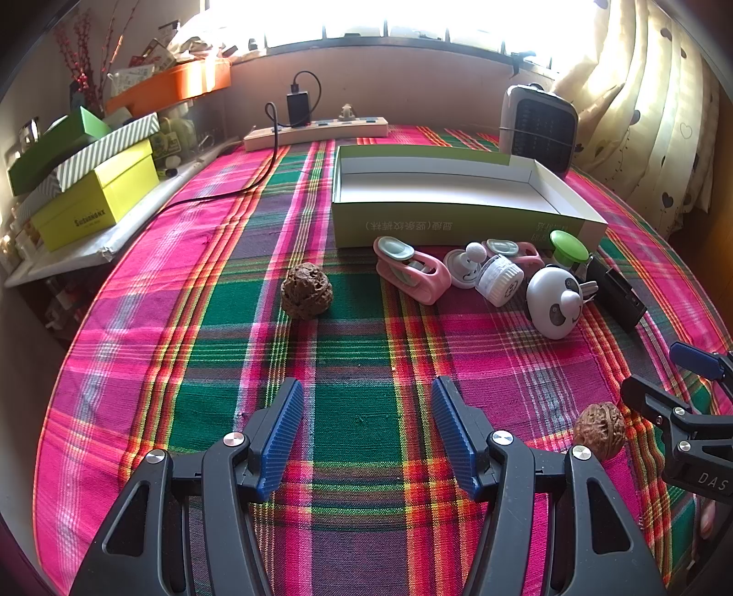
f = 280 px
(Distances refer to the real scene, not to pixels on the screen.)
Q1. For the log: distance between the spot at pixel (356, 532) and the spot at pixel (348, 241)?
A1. 0.169m

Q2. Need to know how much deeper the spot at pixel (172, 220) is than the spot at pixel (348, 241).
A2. 0.059m

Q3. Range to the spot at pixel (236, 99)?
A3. 0.472m

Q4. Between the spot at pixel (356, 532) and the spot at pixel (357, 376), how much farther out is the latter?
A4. 0.047m

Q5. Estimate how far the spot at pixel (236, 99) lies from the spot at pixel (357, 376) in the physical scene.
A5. 0.698m

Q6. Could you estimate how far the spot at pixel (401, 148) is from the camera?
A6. 0.265m

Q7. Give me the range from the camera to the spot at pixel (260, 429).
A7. 0.080m

